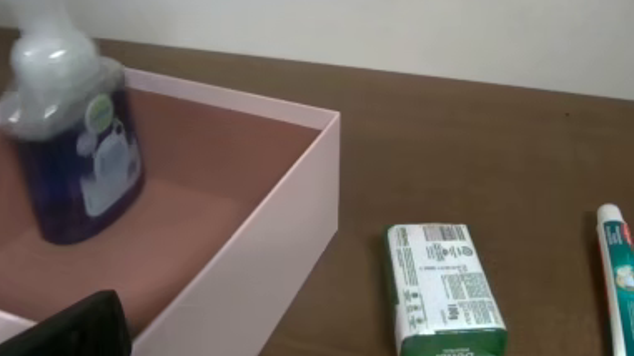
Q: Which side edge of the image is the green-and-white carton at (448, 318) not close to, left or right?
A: Left.
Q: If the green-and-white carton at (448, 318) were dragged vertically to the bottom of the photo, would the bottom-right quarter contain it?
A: Yes.
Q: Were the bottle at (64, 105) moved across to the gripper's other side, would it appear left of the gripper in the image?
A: No.
